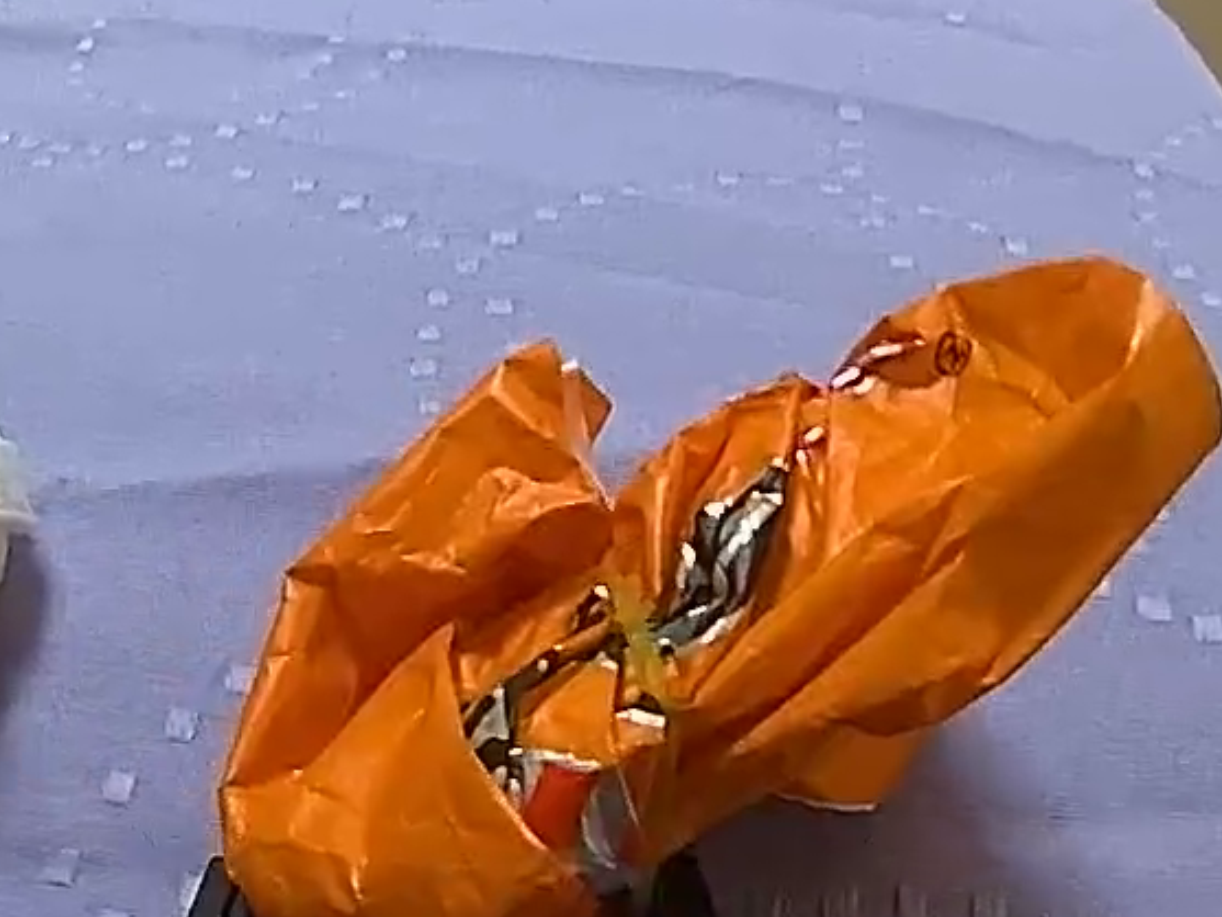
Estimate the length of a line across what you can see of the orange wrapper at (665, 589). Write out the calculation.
Physical span ≈ 4.6 cm
Edge pixels: (491, 371), (836, 803)
Span in the image = √((836 - 491)² + (803 - 371)²) = 553 px
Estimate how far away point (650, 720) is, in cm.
9.3
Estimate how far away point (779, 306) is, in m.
0.178
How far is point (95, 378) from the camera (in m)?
0.180
